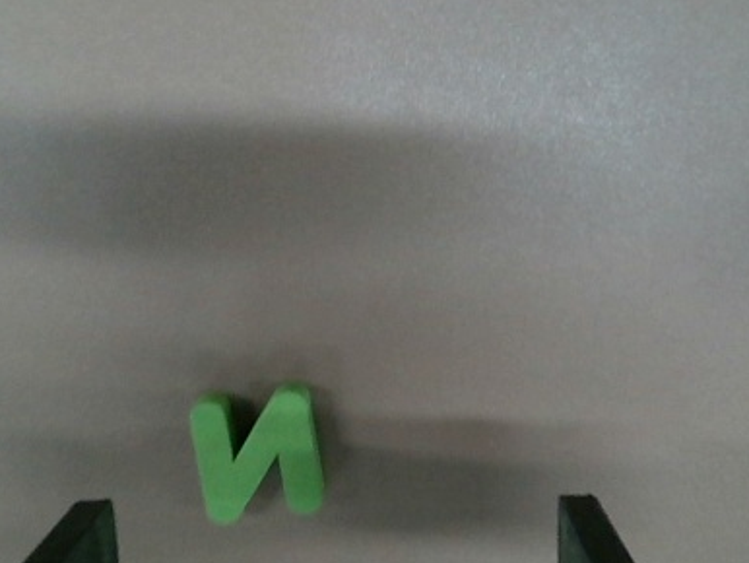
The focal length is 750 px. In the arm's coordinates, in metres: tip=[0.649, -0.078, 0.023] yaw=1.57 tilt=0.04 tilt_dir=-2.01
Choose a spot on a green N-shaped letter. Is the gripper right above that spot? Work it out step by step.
Green N-shaped letter: pixel (231, 474)
Spot straight below the gripper: (348, 459)
Gap right in the picture ≈ -0.028 m
Gap up in the picture ≈ -0.001 m
Picture right, in the arm's axes = (cos(yaw), sin(yaw)) = (cos(1.57), sin(1.57)) = (0.001, 1.000)
Picture up, in the arm's axes = (-sin(yaw), cos(yaw)) = (-1.000, 0.001)
Move = gap right × picture right + gap up × picture up = -0.028 × (0.001, 1.000) + (-0.001) × (-1.000, 0.001) = (0.001, -0.028) m
New position = tip + move = (0.649, -0.078) + (0.001, -0.028) = (0.650, -0.106) m
Length of the move = √(0.001² + (-0.028)²) = 0.028 m
Lined up (within 0.02 m)? 0.028 ≥ 0.02, so no
